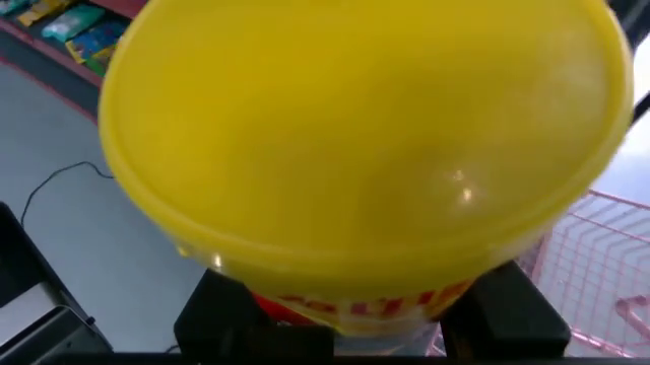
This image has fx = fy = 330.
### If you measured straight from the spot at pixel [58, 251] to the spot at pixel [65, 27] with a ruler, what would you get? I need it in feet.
2.8

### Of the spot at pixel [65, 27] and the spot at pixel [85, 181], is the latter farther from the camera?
Yes

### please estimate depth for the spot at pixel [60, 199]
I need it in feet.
4.9

